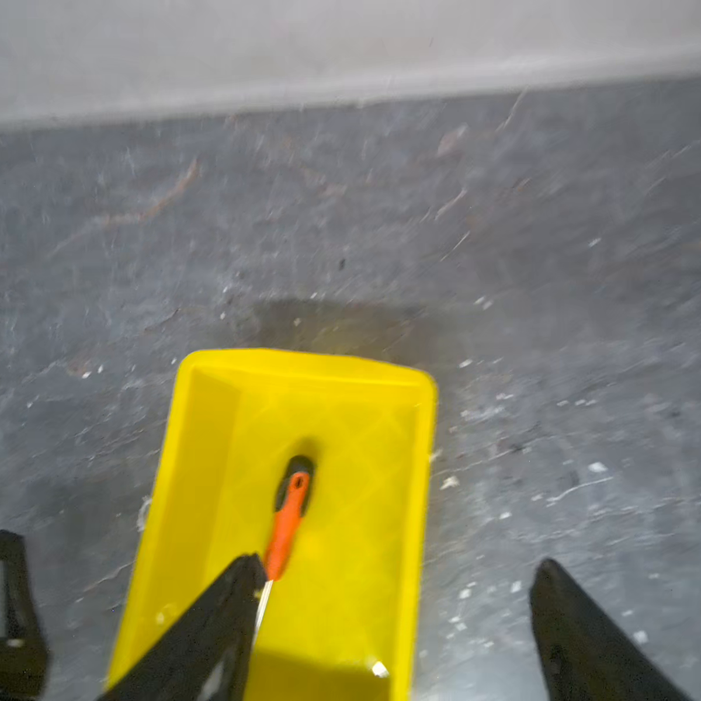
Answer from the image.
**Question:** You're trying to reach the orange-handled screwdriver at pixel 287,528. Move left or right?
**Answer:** left

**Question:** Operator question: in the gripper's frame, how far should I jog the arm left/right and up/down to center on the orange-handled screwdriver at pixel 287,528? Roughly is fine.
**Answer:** left: 8 centimetres / down: 15 centimetres

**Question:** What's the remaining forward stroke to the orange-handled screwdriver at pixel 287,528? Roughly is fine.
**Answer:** 14 centimetres

